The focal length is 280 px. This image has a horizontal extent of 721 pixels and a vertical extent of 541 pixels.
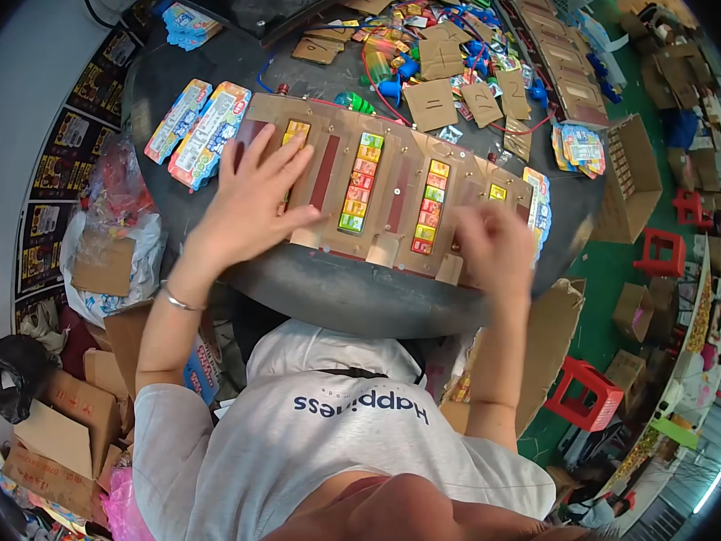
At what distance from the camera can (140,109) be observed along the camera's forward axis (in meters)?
0.32

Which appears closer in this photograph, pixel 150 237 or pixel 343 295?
pixel 343 295

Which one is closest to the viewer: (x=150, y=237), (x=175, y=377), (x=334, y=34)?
(x=175, y=377)

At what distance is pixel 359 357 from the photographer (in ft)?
1.39

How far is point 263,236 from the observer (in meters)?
0.26

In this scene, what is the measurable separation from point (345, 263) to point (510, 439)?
0.34 m

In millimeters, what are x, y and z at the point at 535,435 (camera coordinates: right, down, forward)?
(1490, 1387, 1698)

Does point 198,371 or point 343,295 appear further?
point 198,371

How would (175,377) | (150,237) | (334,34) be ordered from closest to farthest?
1. (175,377)
2. (334,34)
3. (150,237)

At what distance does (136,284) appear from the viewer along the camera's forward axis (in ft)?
2.28

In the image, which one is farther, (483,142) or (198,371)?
(198,371)

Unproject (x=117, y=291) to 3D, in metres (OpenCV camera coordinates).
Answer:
(-0.776, 0.064, 0.634)

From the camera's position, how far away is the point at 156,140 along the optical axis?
12.83 inches

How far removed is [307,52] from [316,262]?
0.34 meters

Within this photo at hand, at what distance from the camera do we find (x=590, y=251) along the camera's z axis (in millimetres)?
1452

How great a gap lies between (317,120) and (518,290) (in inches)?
12.19

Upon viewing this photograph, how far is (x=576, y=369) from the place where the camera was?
1299mm

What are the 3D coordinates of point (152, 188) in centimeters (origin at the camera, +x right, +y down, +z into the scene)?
(-33.6, -13.4, 34.5)

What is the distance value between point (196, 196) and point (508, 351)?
0.48 meters

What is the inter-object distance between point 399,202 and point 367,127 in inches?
4.04

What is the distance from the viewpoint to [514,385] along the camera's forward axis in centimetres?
33.0

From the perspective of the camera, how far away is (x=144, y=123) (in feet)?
1.06

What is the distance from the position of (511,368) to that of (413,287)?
0.619ft
